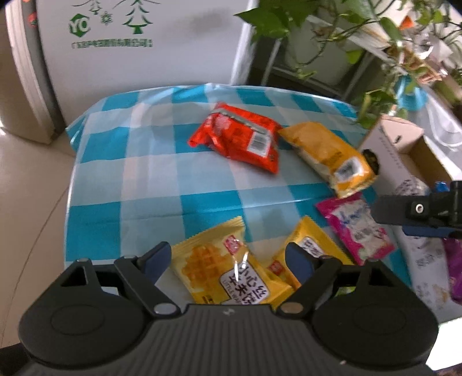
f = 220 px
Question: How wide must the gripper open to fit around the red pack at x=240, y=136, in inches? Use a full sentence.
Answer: The estimated width of the red pack at x=240, y=136 is 3.5 in.

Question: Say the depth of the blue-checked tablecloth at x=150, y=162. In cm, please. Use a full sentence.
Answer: The z-distance from the camera to the blue-checked tablecloth at x=150, y=162 is 21.3 cm.

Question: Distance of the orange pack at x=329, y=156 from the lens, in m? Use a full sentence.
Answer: Looking through the camera, the orange pack at x=329, y=156 is about 0.212 m away.

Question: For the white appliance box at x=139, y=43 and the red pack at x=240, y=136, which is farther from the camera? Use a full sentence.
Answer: Looking at the white appliance box at x=139, y=43 and the red pack at x=240, y=136, the one further back is the white appliance box.

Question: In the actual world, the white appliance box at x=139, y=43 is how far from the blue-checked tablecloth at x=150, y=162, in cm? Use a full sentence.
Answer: The distance separating the white appliance box at x=139, y=43 and the blue-checked tablecloth at x=150, y=162 is roughly 26.2 cm.

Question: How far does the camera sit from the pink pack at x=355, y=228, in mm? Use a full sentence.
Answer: Relative to the camera, the pink pack at x=355, y=228 sits at a depth of 190 mm.

